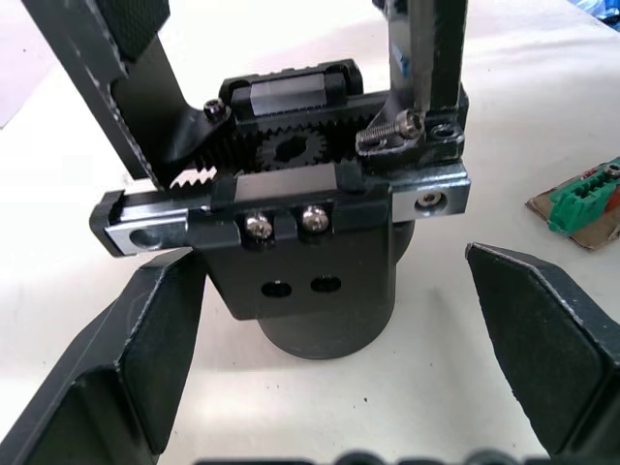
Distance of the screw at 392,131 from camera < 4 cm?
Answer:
No
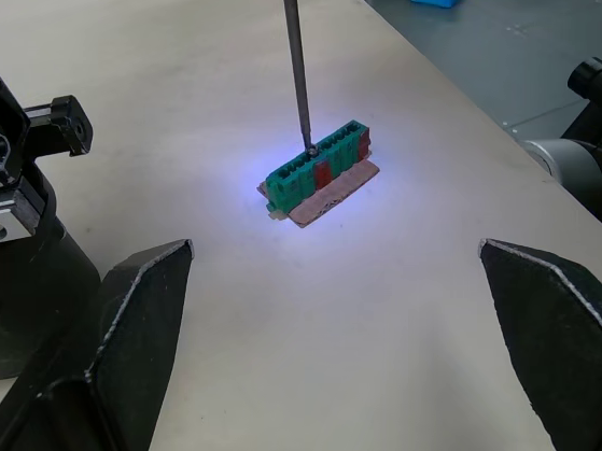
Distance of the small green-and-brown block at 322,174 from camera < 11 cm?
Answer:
No
